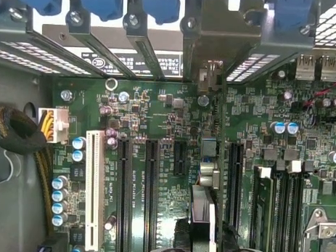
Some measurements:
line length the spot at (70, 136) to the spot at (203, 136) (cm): 10
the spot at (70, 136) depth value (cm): 22
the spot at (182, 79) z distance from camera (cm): 21
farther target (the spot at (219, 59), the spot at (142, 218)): spot at (142, 218)
